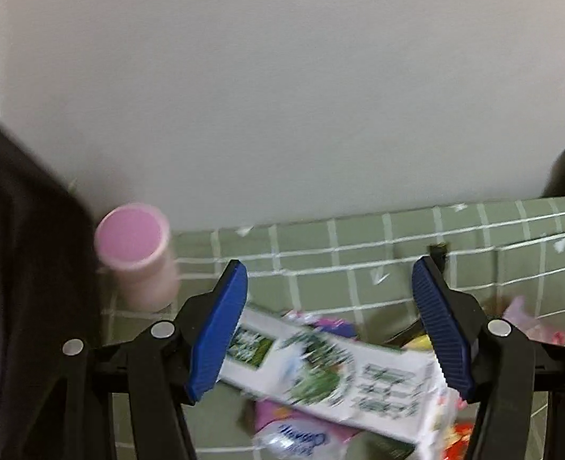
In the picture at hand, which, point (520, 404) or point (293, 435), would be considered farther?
point (293, 435)

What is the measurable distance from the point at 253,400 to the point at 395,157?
199 millimetres

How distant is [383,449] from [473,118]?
0.249 metres

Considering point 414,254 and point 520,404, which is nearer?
point 520,404

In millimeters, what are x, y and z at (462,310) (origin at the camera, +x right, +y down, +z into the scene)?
(49, 24, 79)

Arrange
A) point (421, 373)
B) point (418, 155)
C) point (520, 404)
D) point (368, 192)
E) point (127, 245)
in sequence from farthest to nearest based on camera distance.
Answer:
point (368, 192) → point (418, 155) → point (127, 245) → point (421, 373) → point (520, 404)

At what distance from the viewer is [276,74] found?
0.167 meters

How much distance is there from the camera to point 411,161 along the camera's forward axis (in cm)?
22.8

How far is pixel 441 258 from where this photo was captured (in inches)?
8.92

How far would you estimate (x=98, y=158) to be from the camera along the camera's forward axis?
0.651 feet

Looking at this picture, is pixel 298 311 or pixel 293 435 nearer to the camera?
pixel 293 435

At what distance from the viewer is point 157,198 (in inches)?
9.19

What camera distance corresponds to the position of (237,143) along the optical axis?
7.97 inches

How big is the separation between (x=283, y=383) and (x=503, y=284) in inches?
8.45

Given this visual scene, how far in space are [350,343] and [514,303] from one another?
0.168 meters

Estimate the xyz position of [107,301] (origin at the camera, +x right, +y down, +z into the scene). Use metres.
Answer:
(-0.134, 0.057, 0.218)

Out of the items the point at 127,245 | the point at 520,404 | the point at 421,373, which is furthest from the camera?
the point at 127,245

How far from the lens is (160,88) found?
166 mm

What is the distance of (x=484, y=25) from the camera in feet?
0.457

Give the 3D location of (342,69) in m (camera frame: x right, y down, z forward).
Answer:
(0.032, -0.090, 0.166)

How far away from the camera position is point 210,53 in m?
0.153

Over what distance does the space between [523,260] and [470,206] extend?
7.4 centimetres

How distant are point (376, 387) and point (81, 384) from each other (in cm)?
14.8
